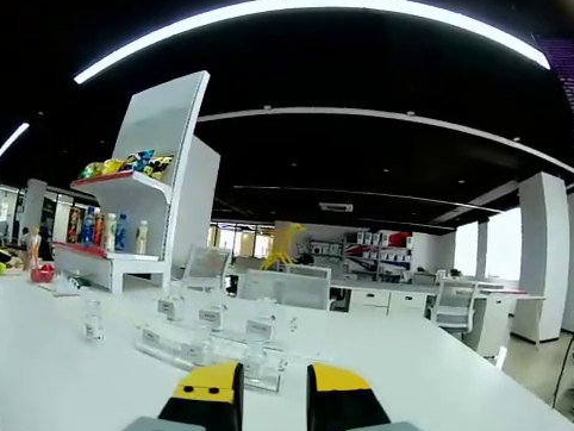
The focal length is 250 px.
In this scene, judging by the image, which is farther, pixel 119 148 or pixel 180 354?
pixel 119 148

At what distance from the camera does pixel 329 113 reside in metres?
3.048

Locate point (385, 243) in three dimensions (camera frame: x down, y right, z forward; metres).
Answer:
(0.581, 2.182, 5.259)

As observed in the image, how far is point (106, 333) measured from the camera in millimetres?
444

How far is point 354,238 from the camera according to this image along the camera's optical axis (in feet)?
17.727

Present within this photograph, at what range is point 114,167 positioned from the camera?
3.747 ft

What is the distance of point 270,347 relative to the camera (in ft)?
1.353

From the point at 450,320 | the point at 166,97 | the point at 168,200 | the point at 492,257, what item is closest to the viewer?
the point at 168,200

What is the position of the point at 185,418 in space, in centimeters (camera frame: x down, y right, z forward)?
(6.5, -3.3, 5.7)

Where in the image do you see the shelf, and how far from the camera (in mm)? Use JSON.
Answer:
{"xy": [155, 207], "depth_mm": 1226}

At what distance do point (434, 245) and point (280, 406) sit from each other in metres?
5.904

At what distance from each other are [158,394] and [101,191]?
4.368ft

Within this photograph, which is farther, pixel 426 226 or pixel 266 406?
pixel 426 226

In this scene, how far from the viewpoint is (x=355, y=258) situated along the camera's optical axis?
5334 millimetres

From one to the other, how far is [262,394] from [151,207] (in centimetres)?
118.2

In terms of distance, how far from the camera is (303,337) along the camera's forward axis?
0.693m

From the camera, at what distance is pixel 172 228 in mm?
1243

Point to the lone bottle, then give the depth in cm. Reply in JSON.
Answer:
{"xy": [93, 322], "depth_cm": 39.6}

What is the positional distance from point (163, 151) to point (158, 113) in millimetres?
340
